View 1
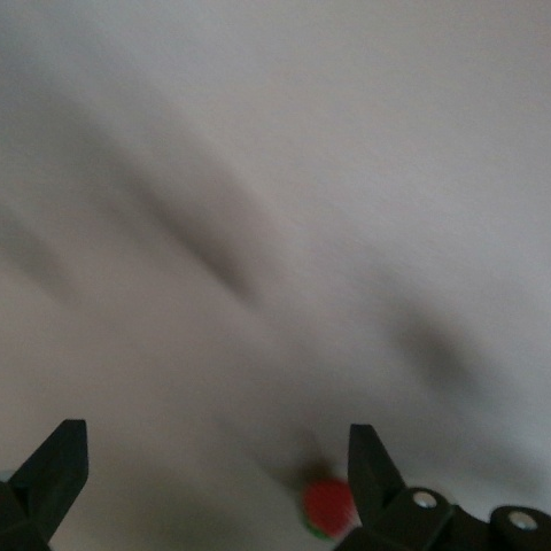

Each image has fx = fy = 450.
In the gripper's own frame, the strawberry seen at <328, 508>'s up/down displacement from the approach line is 78mm down.
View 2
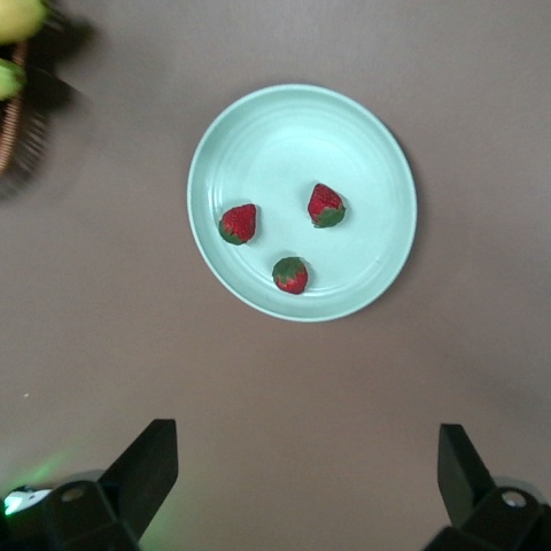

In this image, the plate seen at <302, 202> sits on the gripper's left.
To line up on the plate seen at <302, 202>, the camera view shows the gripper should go up.
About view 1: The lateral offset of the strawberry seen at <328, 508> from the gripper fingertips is 58mm to the right.
